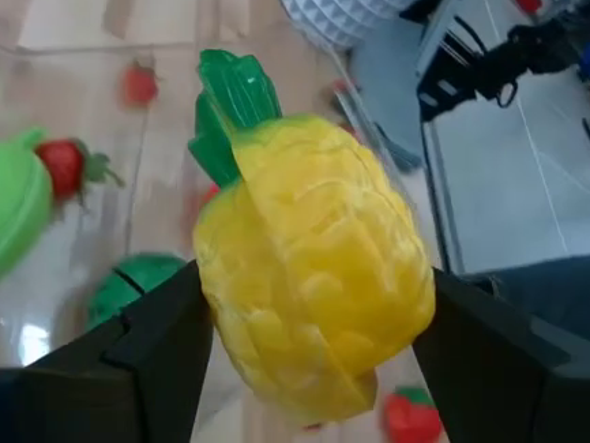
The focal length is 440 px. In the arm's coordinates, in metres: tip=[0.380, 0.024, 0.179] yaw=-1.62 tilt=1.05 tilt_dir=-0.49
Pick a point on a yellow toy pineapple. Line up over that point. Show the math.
Yellow toy pineapple: pixel (314, 269)
Going straight down, the gripper lands at: (88, 380)
Gap right in the picture ≈ -0.022 m (measured parallel to the ground, though from here the point appears right of the landing spot)
Gap up in the picture ≈ -0.011 m (measured parallel to the ground, though from here the point appears above the landing spot)
Picture right, in the arm's axes = (cos(yaw), sin(yaw)) = (cos(-1.62), sin(-1.62)) = (-0.049, -0.999)
Picture up, in the arm's axes = (-sin(yaw), cos(yaw)) = (0.999, -0.049)
Move = gap right × picture right + gap up × picture up = -0.022 × (-0.049, -0.999) + (-0.011) × (0.999, -0.049) = (-0.010, 0.023) m
Goal = tip + move = (0.380, 0.024) + (-0.010, 0.023) = (0.370, 0.047) m
Distance to move = √((-0.010)² + 0.023²) = 0.025 m
Already lined up (within 0.02 m)? 0.025 ≥ 0.02, so no
